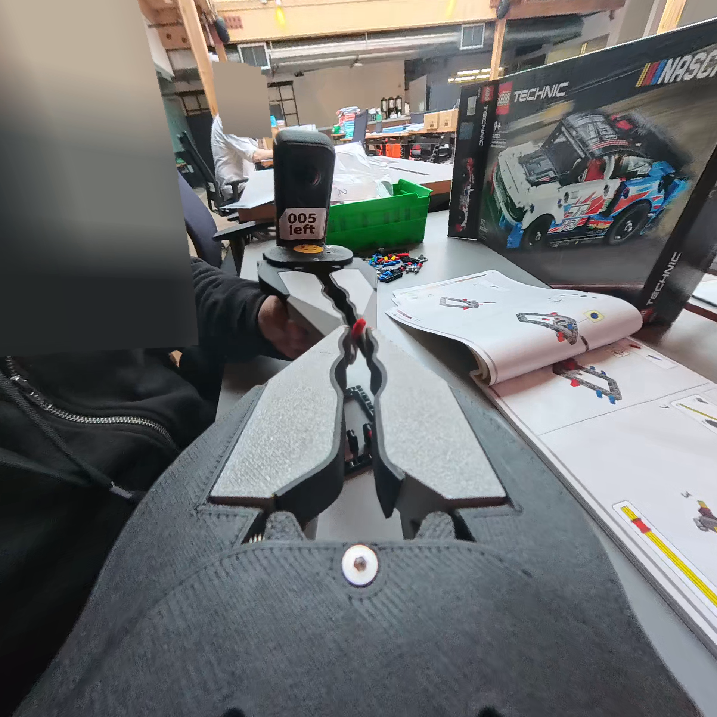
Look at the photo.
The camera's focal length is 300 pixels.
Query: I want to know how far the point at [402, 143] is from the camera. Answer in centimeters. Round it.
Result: 425 centimetres
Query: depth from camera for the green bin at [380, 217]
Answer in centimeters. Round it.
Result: 62 centimetres
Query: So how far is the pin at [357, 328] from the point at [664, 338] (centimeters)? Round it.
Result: 40 centimetres
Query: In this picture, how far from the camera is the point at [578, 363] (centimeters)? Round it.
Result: 31 centimetres
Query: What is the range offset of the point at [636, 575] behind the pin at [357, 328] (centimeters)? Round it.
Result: 3 centimetres
